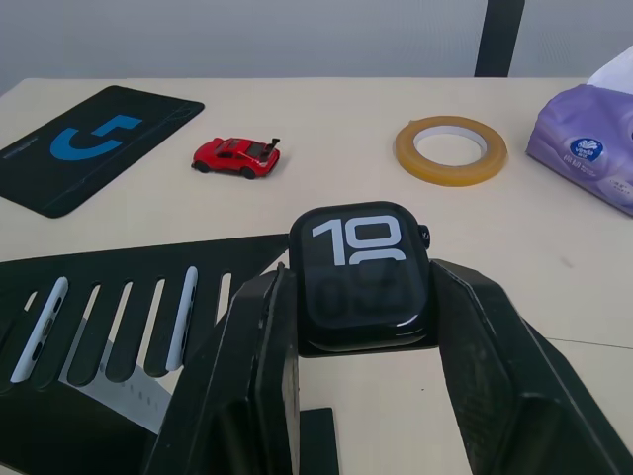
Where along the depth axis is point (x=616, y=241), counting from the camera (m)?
Its depth is about 0.32 meters.
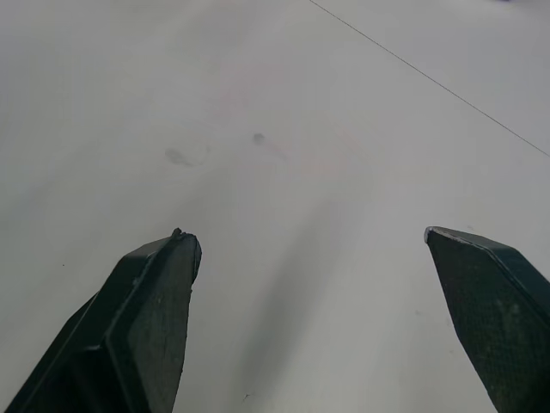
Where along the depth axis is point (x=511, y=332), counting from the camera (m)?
Its depth is about 0.06 meters.
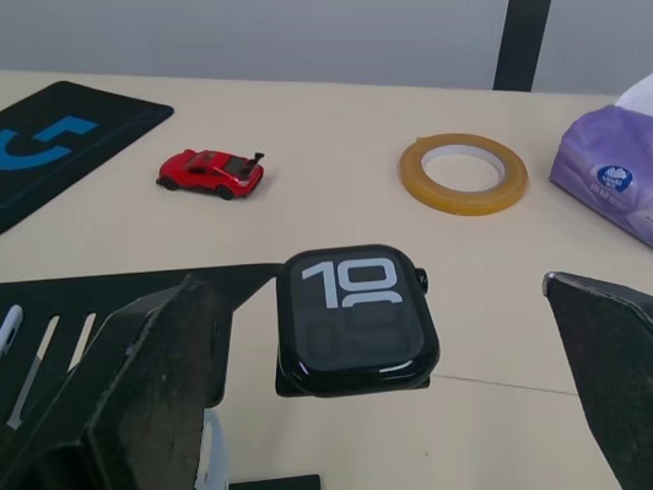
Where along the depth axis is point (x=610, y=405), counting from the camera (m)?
Its depth is about 0.08 meters.
